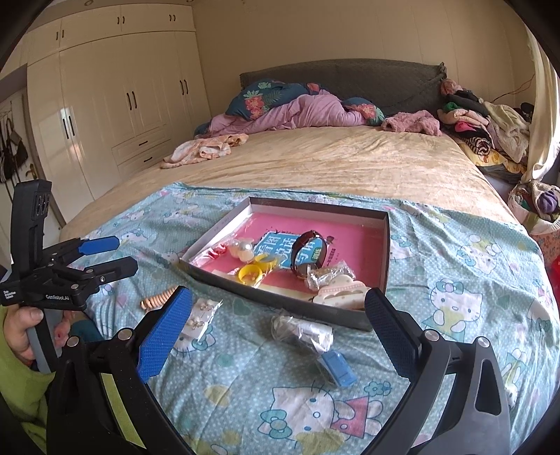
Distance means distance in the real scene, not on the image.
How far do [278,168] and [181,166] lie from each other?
25.36 inches

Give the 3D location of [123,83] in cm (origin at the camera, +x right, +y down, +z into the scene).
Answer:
(-164.5, -156.5, 142.8)

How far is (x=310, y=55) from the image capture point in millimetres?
1683

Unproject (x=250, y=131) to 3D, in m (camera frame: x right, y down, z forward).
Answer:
(-0.205, -0.737, 1.480)

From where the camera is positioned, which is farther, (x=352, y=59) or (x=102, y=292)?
(x=352, y=59)

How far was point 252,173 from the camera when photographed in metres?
0.728

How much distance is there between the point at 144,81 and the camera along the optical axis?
1.638 meters

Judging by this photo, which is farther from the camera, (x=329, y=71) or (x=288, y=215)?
(x=329, y=71)

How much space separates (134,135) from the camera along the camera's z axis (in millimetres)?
1801

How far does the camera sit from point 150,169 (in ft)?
3.811

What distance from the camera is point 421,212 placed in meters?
0.382

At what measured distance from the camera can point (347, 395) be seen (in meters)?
0.167

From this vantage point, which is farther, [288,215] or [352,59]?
[352,59]

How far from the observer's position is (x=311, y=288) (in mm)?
273

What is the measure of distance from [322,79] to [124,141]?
6.929ft

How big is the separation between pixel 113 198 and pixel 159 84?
6.278 ft

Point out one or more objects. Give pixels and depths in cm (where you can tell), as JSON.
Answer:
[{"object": "clear bag", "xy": [302, 331]}, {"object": "blue clip", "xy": [337, 368], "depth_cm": 17.6}, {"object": "brown watch", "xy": [308, 250]}, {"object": "wardrobe", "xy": [122, 105], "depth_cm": 152.3}, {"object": "pink floor", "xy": [350, 228], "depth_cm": 39.5}]

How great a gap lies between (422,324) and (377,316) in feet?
0.611
